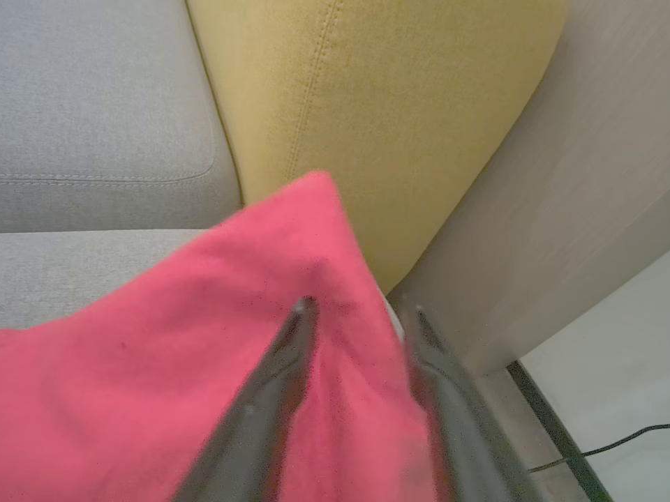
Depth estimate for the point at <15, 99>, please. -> 387mm
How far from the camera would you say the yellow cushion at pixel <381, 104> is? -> 348mm
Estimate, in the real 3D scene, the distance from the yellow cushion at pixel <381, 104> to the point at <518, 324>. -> 379mm
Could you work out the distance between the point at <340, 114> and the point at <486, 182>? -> 273mm
